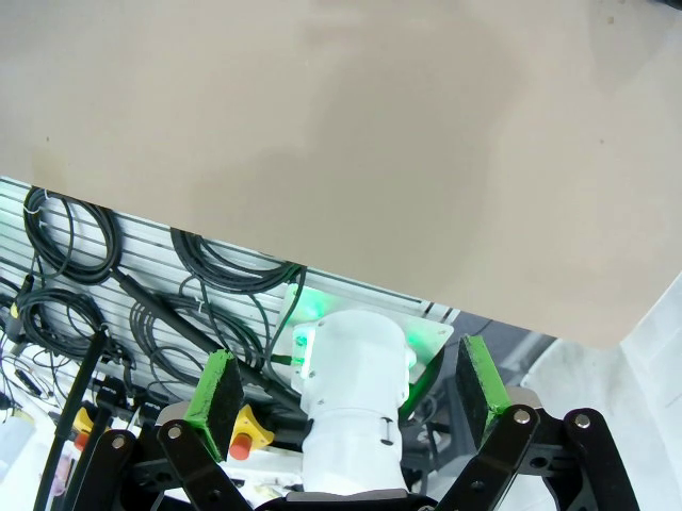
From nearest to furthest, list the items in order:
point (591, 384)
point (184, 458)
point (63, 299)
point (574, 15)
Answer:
point (184, 458) < point (574, 15) < point (63, 299) < point (591, 384)

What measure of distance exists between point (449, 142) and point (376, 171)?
5.3cm

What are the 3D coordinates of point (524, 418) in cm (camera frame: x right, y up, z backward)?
(5.0, -4.0, -8.6)

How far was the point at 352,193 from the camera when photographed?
269 millimetres

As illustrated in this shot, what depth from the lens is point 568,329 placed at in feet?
0.967

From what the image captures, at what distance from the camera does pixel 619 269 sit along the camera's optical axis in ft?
0.830

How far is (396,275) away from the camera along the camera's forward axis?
0.300 meters

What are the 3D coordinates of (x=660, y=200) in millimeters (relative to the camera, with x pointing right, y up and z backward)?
(249, 49, -214)

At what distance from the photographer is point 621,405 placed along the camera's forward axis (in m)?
1.006

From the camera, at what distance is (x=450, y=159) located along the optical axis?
24.1 centimetres

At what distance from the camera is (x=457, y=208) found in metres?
0.259

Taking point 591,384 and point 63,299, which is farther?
point 591,384

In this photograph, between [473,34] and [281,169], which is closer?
[473,34]

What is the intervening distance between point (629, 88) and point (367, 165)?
19.4 cm

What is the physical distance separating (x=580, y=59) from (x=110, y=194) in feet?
1.261

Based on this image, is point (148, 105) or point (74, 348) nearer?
point (148, 105)

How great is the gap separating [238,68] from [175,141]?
78 millimetres

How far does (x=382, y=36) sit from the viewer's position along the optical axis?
0.205 m

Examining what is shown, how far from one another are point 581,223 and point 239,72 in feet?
0.863

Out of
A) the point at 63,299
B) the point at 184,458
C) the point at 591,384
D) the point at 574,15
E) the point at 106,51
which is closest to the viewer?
the point at 184,458

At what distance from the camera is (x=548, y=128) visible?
213 mm

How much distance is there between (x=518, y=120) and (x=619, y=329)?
22.0cm

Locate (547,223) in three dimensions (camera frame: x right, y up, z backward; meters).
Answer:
(0.155, 0.030, -0.249)
